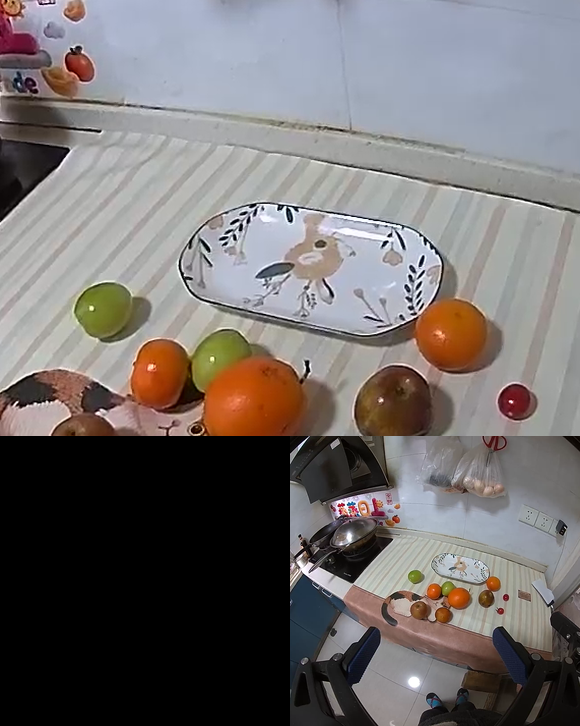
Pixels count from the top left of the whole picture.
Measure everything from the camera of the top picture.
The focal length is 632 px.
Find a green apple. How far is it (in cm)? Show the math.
Pixel: (223, 356)
Edges: (190, 375), (243, 335)
Apparent span = √((243 − 190)² + (375 − 335)²) = 66 px
Physical span ≈ 6.1 cm
Depth = focal length × physical span ÷ apparent span = 632 × 6.1 ÷ 66 = 58.4 cm
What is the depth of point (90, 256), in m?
0.735
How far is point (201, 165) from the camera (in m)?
0.846
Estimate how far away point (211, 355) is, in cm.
55.0
